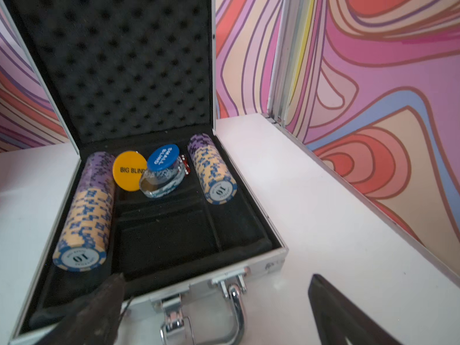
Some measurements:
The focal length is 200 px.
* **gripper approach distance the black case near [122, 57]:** 21.8 cm
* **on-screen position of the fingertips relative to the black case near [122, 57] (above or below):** below
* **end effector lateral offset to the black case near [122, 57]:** 12.0 cm left
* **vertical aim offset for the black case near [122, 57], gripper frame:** 10.1 cm up
